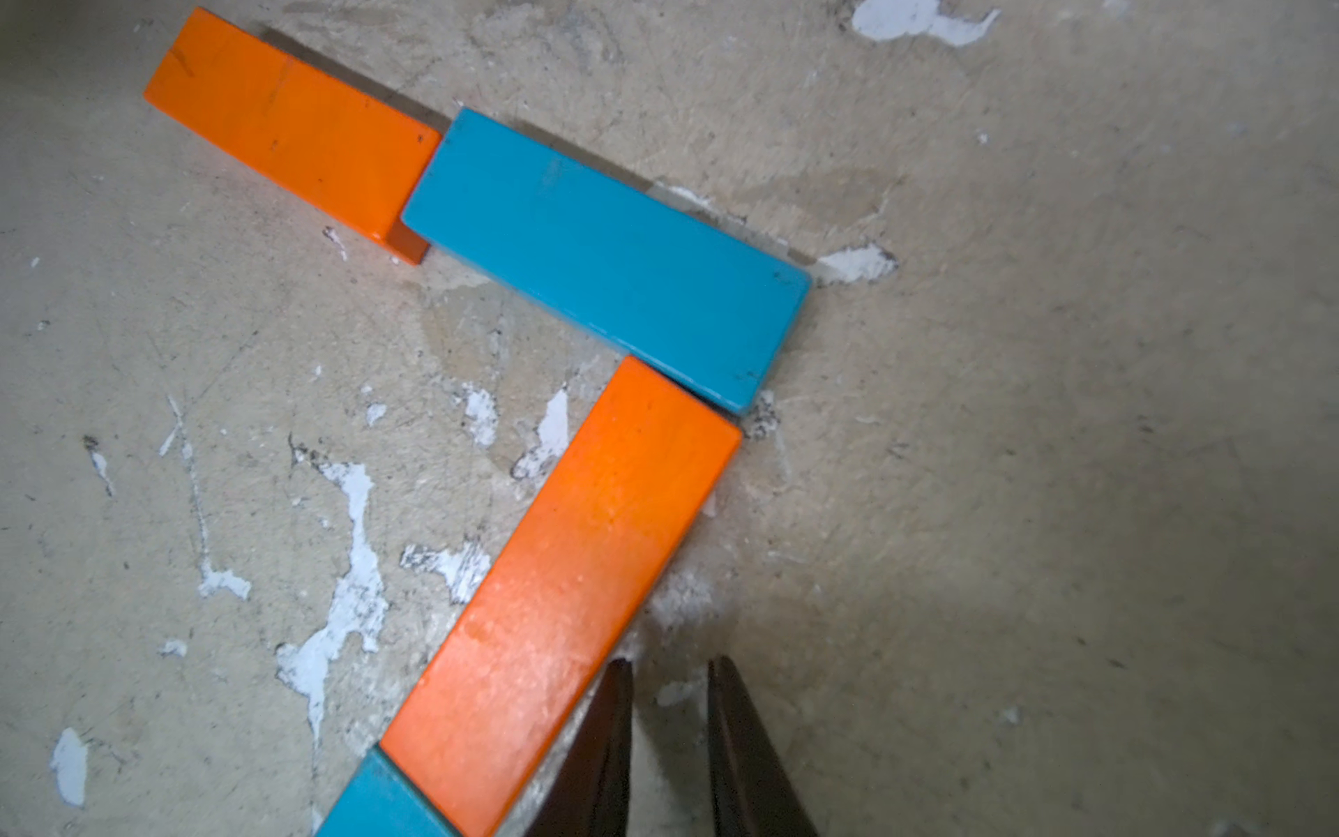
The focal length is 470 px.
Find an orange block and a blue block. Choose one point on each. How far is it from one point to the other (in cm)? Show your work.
Orange block: pixel (332, 144), depth ≈ 11.4 cm
Blue block: pixel (644, 274), depth ≈ 9.7 cm
Difference in the image plane ≈ 8.4 cm
Depth difference = 11.4 - 9.7 = 1.7 cm
Total distance = √(difference in the image plane² + depth difference²) = √(8.4² + 1.7²) = 8.6 cm
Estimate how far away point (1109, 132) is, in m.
0.101
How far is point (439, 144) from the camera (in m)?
0.110
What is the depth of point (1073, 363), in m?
0.097
